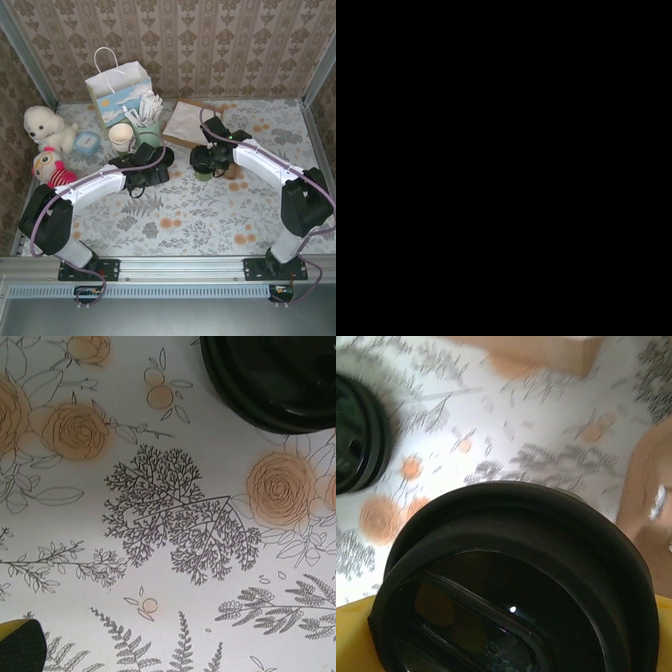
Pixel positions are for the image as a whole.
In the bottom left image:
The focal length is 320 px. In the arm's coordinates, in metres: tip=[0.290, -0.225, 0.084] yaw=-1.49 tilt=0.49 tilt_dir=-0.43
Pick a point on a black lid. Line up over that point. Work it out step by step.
Black lid: at (304, 366)
Where the gripper would land: (165, 579)
Offset right in the picture ≈ 0.063 m
Offset up in the picture ≈ 0.101 m
Picture right, in the arm's axes = (cos(yaw), sin(yaw)) = (cos(-1.49), sin(-1.49)) = (0.081, -0.997)
Picture up, in the arm's axes = (-sin(yaw), cos(yaw)) = (0.997, 0.081)
Move = offset right × picture right + offset up × picture up = 0.063 × (0.081, -0.997) + 0.101 × (0.997, 0.081) = (0.106, -0.055) m
New position = tip + move = (0.290, -0.225) + (0.106, -0.055) = (0.396, -0.280) m
Distance to move = √(0.106² + (-0.055)²) = 0.119 m
Already lined up (within 0.02 m)? 0.119 ≥ 0.02, so no
